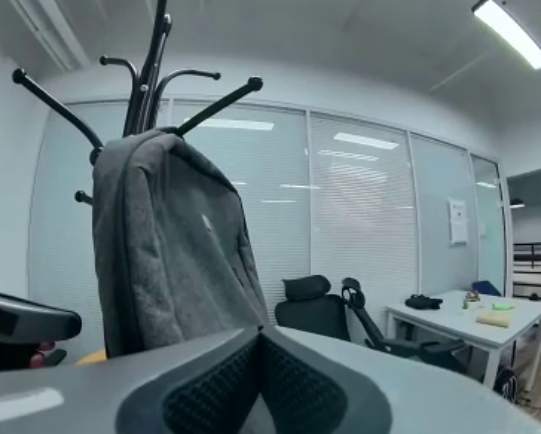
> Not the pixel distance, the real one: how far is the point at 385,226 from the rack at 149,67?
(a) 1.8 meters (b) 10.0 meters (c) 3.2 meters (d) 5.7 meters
a
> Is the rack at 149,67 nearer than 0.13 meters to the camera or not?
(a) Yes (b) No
b
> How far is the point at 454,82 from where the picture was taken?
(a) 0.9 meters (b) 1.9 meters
b
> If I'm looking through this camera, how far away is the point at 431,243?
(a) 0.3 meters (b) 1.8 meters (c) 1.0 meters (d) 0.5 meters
b
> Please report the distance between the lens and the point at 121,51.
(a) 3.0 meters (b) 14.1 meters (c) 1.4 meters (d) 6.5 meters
c
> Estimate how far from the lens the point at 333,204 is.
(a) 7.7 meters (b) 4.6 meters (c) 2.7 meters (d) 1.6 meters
d
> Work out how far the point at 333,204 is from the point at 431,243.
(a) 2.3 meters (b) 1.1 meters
b
